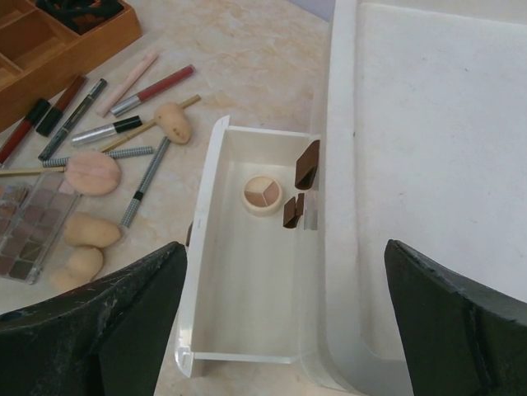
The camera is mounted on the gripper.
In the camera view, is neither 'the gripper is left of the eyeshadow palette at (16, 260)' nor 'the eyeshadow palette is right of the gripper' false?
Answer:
no
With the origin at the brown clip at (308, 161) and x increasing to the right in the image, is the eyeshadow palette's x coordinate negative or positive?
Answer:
negative
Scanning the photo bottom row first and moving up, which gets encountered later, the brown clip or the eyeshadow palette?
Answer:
the brown clip
